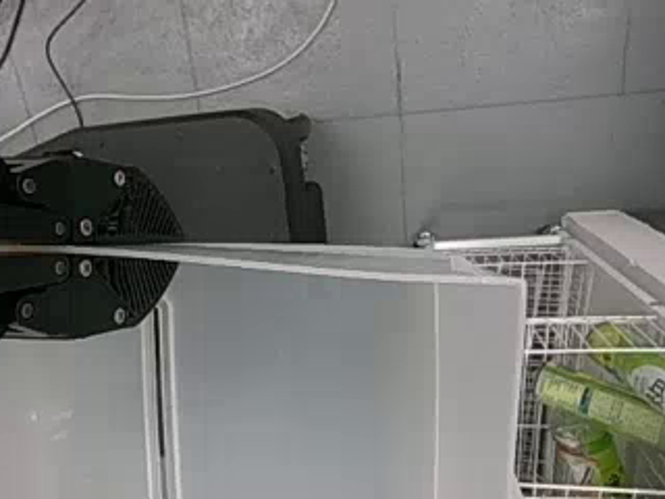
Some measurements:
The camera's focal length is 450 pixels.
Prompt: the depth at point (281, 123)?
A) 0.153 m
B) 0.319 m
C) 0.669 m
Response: C

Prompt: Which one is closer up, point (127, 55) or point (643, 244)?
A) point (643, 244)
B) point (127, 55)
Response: A

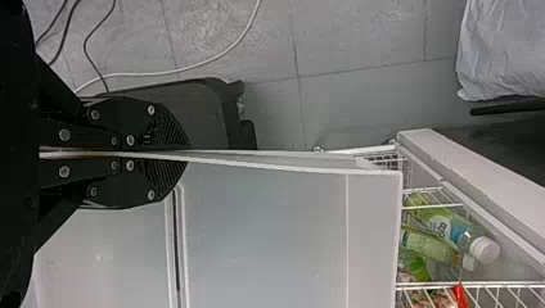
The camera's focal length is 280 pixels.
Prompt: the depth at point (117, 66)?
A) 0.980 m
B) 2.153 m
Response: A

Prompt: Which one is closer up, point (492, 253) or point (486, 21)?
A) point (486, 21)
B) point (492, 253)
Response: B

